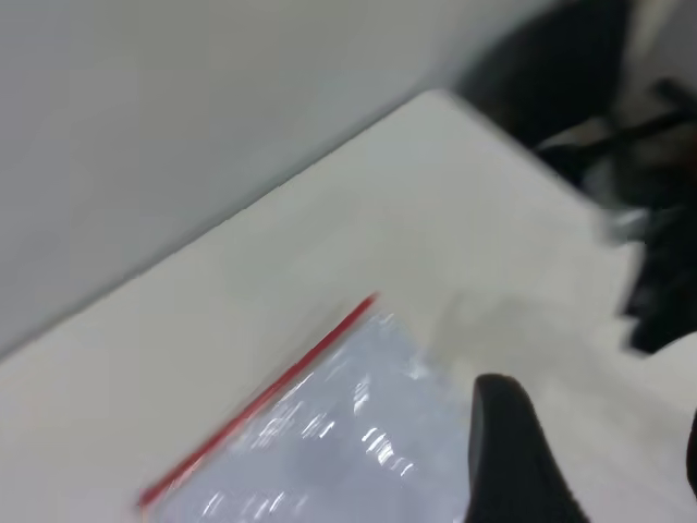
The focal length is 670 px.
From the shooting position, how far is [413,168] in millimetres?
879

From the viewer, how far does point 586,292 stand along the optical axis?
0.837 meters

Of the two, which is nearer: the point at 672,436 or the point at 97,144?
the point at 97,144

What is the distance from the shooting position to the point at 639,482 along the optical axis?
2.322ft

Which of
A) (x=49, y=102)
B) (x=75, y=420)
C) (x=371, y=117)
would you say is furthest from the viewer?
(x=371, y=117)

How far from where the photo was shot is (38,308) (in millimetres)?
607

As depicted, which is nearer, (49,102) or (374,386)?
(49,102)

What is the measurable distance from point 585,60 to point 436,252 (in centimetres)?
76.1

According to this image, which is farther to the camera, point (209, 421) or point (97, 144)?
point (209, 421)

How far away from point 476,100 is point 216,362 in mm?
704

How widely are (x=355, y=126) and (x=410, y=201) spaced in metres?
0.116

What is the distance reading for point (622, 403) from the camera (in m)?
0.755

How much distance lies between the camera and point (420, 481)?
66.0 centimetres

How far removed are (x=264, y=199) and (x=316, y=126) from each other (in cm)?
10.7

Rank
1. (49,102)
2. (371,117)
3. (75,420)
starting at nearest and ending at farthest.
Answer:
1. (49,102)
2. (75,420)
3. (371,117)

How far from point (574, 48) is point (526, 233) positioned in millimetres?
586

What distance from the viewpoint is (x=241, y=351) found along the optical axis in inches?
26.92

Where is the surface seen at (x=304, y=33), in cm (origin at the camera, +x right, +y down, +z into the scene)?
(-4.6, -21.2, 60.1)

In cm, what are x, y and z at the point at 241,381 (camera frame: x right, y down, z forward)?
(-11.5, 11.3, 66.8)

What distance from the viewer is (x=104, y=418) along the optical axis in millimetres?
617

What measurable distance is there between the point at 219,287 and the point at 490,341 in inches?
12.21

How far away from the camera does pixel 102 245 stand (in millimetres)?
607

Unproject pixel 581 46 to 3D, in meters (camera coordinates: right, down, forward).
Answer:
(0.429, -0.426, 1.284)
